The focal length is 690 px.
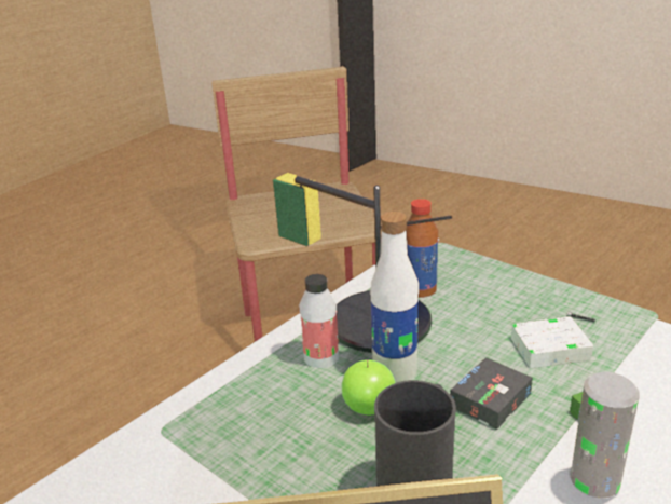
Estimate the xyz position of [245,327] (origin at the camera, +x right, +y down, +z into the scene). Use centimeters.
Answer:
(-31.7, 26.6, 244.1)

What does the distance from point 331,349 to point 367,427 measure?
0.137 metres

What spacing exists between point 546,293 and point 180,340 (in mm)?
1578

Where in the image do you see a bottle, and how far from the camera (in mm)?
[395, 302], 859 mm

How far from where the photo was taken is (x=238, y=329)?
2.431 meters

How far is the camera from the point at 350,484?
772mm

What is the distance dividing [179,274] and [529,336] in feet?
6.714

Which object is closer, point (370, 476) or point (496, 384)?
point (370, 476)

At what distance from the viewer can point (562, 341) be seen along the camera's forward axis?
3.086 ft

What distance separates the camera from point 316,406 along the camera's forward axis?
888 millimetres

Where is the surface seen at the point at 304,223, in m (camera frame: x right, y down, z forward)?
(-0.047, -0.043, 1.063)

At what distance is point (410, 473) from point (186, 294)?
2.064m

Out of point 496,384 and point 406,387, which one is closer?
point 406,387

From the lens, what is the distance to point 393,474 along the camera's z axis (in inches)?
28.07

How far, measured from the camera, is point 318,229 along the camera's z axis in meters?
1.091

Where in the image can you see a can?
(603, 434)

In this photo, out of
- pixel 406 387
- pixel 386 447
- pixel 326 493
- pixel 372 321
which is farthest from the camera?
pixel 372 321

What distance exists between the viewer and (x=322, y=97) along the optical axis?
7.236 ft

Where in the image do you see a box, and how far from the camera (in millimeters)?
[491,392], 853 millimeters

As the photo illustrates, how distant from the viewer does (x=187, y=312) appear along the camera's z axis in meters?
2.546

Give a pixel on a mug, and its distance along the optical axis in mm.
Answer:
(409, 448), 686 mm
